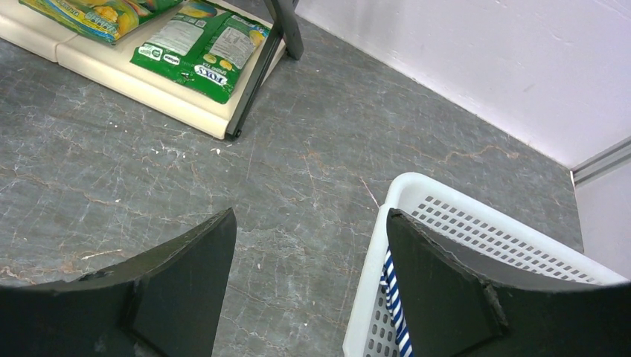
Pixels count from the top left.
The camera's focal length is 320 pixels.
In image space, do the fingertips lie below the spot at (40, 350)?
No.
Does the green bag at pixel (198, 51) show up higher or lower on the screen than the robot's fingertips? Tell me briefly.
The green bag at pixel (198, 51) is higher in the image.
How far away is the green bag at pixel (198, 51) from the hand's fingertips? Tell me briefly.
Approximately 37.4 centimeters.
